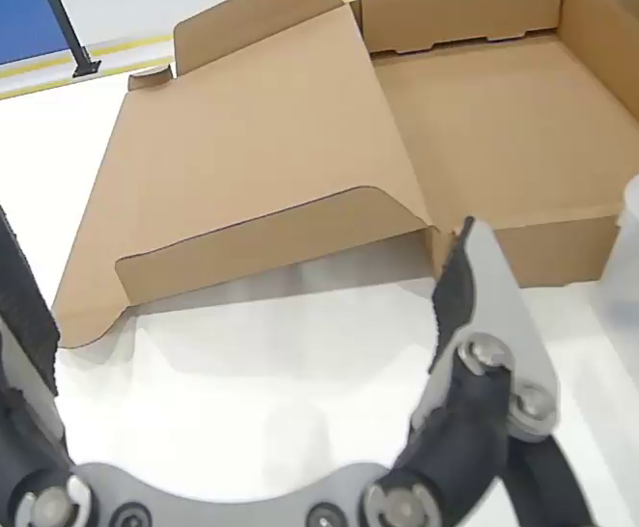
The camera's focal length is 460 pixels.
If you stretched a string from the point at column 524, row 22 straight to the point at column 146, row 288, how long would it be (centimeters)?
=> About 46.3 centimetres
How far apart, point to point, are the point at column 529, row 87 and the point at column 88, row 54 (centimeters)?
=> About 247.2 centimetres
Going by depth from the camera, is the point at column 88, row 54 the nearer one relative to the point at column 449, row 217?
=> No
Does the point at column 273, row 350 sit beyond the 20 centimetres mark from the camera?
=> Yes
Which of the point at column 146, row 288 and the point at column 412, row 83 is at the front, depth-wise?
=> The point at column 146, row 288
